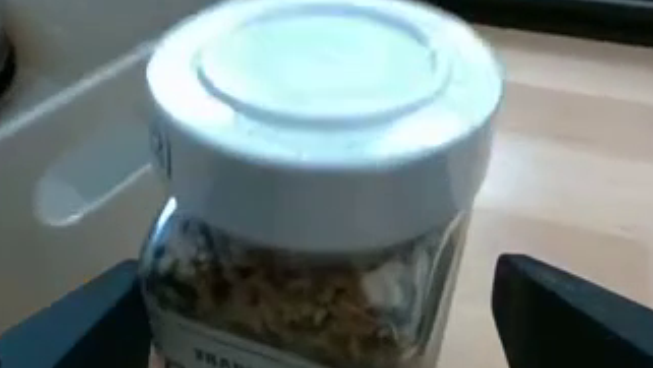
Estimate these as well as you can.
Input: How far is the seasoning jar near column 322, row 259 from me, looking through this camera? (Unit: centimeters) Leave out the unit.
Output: 7.8
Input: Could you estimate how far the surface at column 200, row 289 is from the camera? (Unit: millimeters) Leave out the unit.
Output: 84
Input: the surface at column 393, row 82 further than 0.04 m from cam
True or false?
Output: True.
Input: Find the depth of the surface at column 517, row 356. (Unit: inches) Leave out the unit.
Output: 4.4
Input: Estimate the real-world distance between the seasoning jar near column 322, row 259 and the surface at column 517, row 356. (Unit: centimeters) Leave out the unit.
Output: 5.0
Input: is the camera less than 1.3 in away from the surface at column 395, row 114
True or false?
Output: False.
